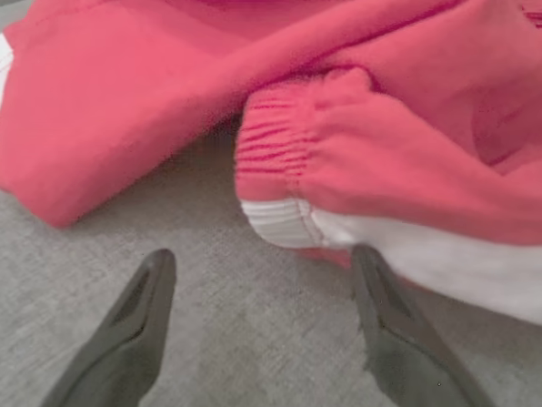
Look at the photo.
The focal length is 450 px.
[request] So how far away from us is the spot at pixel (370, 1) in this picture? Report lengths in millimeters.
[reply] About 113 millimeters from the camera.
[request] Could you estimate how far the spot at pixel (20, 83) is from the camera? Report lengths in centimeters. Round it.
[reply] I'd say 14 centimeters.
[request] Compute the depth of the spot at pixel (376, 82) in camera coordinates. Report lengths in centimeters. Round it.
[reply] Looks like 11 centimeters.
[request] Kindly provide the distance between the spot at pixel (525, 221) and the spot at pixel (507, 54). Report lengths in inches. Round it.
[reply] Straight line: 2 inches.
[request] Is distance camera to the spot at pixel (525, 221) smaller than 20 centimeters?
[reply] yes
